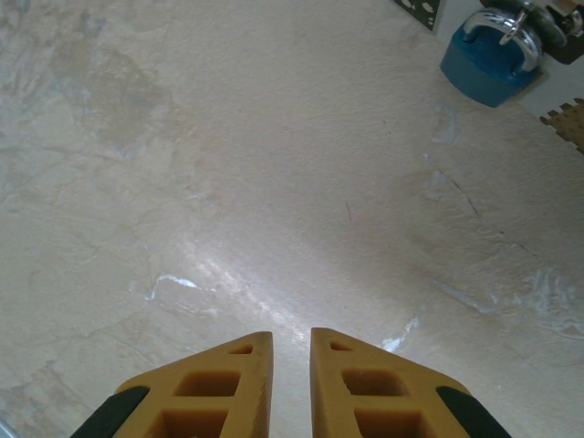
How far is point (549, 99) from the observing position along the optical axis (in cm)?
10.9

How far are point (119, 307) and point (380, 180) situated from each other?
0.467ft

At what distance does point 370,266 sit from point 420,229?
2.4 cm

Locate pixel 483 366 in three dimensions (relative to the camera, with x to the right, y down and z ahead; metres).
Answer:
(0.074, 0.057, 0.137)

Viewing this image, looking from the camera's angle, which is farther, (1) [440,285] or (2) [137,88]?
(2) [137,88]

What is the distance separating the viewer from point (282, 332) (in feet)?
0.520

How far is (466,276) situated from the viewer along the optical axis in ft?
0.447

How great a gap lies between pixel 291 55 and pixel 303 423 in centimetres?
16.0

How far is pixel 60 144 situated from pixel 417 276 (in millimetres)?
186

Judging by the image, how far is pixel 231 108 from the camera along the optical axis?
15.8cm

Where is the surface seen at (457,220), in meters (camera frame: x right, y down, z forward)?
(0.064, 0.001, 0.136)

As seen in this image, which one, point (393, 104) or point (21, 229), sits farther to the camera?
point (21, 229)

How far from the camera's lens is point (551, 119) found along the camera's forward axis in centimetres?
11.9

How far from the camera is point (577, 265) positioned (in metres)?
0.126

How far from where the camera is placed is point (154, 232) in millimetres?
173

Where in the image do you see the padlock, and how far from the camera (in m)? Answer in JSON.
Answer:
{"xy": [484, 71], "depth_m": 0.101}

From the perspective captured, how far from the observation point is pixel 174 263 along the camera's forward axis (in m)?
0.171

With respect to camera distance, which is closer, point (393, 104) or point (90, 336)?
point (393, 104)
